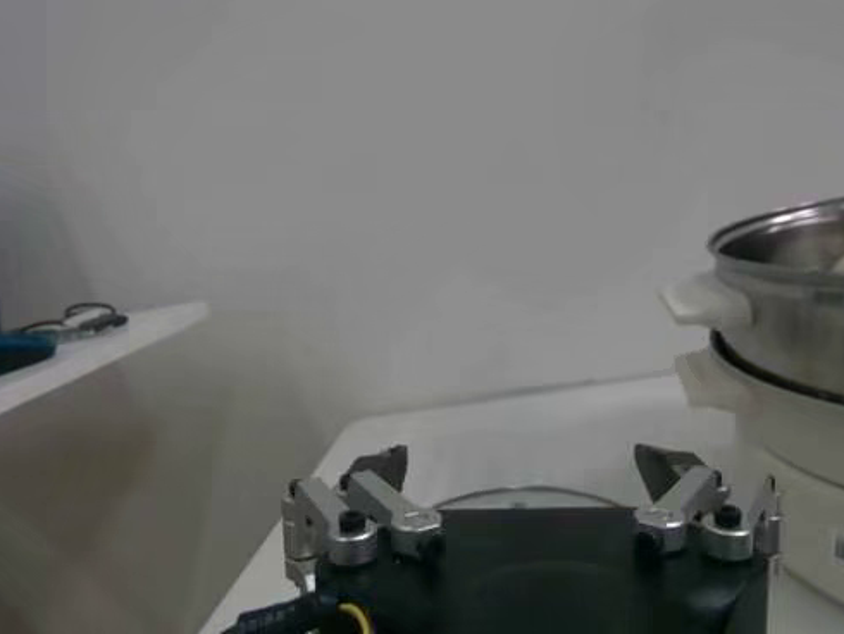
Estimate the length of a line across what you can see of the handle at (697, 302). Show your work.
Real span ≈ 4.7 cm
Edges: (668, 307), (747, 296)
Apparent span = √((747 − 668)² + (307 − 296)²) = 80 px
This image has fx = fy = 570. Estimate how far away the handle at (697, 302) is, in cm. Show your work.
Depth = focal length × real span / apparent span = 570 × 4.7 / 80 = 33.5 cm
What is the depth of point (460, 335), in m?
0.759
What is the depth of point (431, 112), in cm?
68.2
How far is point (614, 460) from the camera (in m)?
0.568
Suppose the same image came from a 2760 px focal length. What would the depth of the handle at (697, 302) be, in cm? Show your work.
Depth = focal length × real span / apparent span = 2760 × 4.7 / 80 = 162.2 cm
